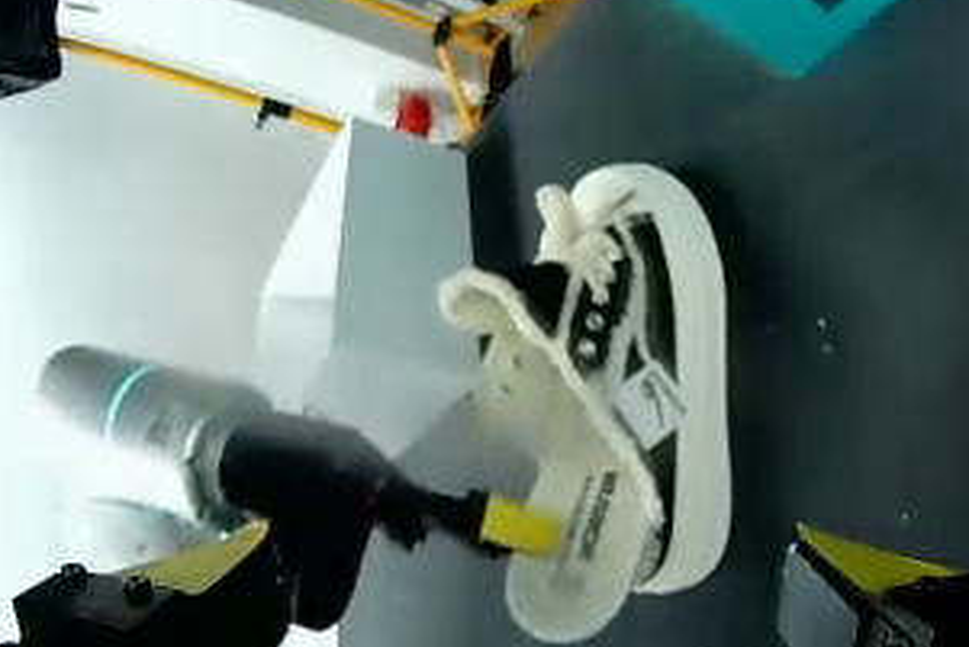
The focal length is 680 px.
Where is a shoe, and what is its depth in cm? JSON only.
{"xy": [603, 378], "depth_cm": 33.8}
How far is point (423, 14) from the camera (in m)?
2.24
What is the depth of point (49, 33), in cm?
116.4
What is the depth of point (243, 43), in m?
2.14
